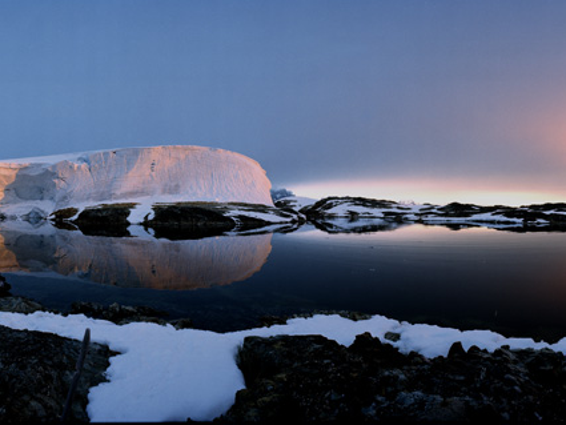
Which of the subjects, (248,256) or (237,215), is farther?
(237,215)

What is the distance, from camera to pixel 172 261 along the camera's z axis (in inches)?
1167

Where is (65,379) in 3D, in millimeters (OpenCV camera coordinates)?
(-3098, 2538, 7989)

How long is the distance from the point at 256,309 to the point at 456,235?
123ft

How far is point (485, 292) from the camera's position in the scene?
53.8ft

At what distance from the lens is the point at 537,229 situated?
177 feet

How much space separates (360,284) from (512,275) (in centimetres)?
754

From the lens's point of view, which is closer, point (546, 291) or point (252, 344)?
point (252, 344)

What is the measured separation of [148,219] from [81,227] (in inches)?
374

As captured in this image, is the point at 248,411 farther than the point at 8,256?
No

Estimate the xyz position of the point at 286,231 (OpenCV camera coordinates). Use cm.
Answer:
(128, 240, 5944)

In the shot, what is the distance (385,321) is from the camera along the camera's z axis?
11495 millimetres

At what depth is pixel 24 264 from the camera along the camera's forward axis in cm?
3018

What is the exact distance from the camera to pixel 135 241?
4577cm

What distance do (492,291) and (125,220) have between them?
7042cm

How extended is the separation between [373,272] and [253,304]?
27.0 ft

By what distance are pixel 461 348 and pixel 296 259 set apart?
22.2 metres

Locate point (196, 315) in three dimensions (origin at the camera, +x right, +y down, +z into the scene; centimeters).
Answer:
(-242, 322, 1537)

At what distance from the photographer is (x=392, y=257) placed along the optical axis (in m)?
28.5

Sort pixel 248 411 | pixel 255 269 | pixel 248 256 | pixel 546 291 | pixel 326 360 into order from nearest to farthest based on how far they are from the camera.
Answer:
pixel 248 411, pixel 326 360, pixel 546 291, pixel 255 269, pixel 248 256

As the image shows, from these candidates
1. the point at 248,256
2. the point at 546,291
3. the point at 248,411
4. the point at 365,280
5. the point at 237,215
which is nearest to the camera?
the point at 248,411

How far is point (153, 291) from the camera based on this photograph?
1994 cm

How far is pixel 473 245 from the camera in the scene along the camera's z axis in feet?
113
